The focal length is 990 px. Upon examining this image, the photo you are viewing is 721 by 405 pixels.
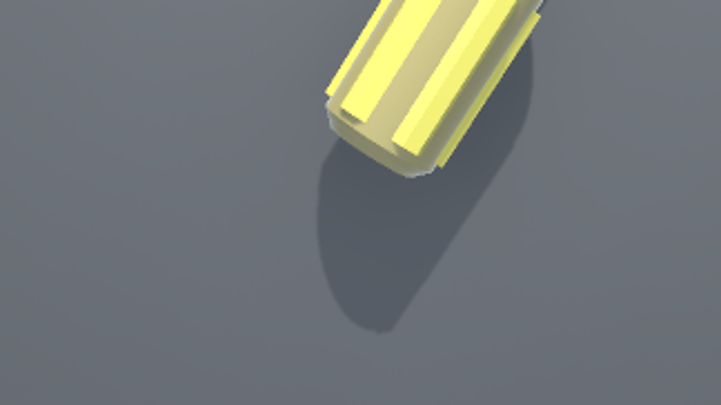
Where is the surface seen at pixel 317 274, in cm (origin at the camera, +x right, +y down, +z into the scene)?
(-0.9, 1.5, 20.7)

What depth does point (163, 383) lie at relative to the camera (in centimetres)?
21.1

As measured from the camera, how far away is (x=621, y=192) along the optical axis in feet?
0.666

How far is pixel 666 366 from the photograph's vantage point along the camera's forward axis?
0.686 ft

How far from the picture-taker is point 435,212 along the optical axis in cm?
20.4

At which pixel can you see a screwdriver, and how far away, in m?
[452, 21], 0.173 m

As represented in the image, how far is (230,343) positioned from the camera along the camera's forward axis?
0.209m

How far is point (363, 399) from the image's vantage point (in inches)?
8.31

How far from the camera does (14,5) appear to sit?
19.8cm

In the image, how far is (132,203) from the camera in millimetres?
204
